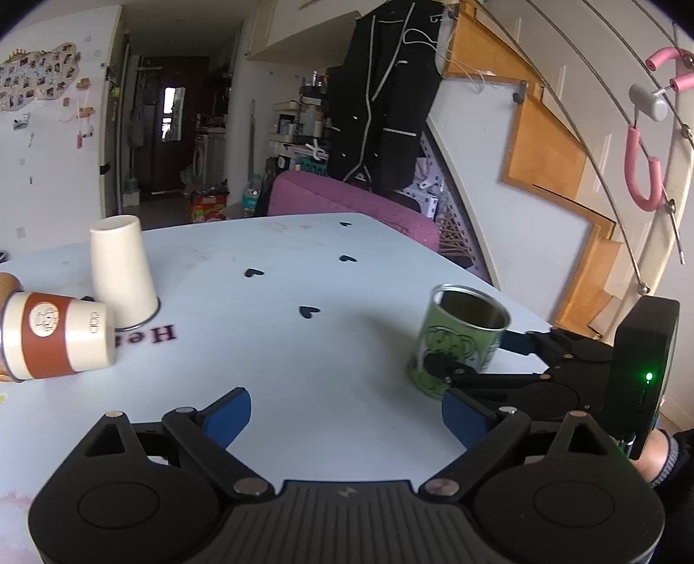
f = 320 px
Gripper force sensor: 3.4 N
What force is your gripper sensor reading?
3.4 N
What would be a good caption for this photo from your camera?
A black gripper holds a green container at a white table while paper cups sit on the left.
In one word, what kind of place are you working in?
Home
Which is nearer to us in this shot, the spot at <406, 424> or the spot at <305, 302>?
the spot at <406, 424>
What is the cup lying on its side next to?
It is next to an upside-down plain white cup.
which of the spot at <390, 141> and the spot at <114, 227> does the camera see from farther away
the spot at <390, 141>
